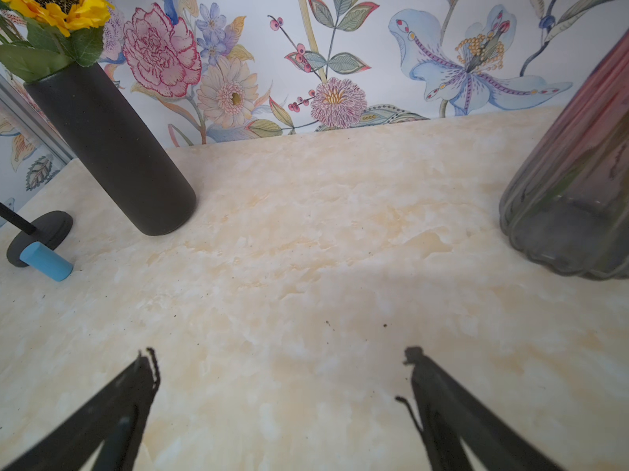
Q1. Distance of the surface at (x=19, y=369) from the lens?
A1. 0.279 m

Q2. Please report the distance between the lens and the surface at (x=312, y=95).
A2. 0.427 m

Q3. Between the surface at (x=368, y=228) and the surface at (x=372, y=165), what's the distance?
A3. 0.105 m

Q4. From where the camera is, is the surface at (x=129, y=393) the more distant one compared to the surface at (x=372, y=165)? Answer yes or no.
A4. no

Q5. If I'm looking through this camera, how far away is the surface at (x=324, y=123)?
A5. 0.463 m

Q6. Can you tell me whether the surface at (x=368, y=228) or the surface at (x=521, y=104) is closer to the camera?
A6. the surface at (x=368, y=228)

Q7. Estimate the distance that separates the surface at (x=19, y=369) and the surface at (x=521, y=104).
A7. 0.729 m

